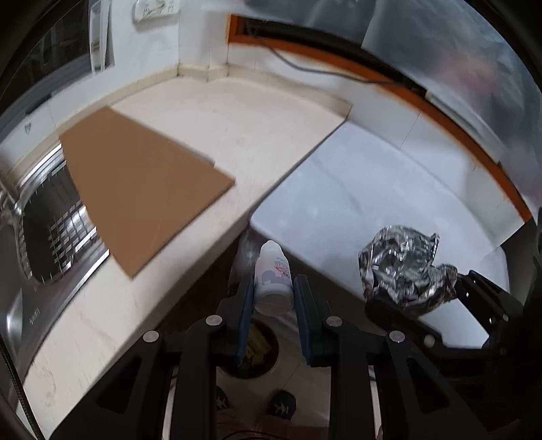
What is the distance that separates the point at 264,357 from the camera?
0.67 m

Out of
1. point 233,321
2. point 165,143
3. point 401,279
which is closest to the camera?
point 233,321

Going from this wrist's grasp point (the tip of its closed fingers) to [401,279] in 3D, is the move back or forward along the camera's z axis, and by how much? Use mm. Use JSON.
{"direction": "back", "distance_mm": 26}

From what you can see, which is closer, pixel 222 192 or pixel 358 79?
pixel 222 192

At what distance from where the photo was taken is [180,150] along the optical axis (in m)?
0.27

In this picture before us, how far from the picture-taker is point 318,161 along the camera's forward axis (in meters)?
0.31

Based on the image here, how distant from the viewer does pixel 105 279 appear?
0.16 metres

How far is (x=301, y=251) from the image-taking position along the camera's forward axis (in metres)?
0.22

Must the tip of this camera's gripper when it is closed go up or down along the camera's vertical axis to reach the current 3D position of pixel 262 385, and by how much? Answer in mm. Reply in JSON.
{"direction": "down", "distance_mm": 623}

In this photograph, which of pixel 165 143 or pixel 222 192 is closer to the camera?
pixel 222 192

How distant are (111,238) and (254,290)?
180 millimetres

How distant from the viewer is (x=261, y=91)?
45.3cm

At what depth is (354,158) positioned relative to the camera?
340 mm

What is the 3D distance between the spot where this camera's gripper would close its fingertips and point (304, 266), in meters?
0.10

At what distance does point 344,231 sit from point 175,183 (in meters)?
0.21

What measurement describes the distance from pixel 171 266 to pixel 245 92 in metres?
0.46

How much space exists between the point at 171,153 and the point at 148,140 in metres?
0.07

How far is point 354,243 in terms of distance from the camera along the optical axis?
0.781 ft

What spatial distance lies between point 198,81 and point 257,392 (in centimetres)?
115.0

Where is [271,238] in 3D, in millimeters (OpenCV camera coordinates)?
(2, 10, 229)

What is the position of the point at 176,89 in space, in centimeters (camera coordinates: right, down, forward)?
(-25.2, -37.6, 42.9)

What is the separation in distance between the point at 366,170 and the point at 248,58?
0.46m

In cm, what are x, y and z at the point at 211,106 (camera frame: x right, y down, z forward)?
(-12.3, -25.8, 37.5)

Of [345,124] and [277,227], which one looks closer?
[277,227]

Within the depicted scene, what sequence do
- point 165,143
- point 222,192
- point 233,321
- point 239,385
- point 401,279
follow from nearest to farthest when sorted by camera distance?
1. point 233,321
2. point 401,279
3. point 222,192
4. point 165,143
5. point 239,385

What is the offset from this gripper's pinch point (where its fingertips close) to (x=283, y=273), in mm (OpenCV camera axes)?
(8, -8, -9)

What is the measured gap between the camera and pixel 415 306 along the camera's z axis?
94mm
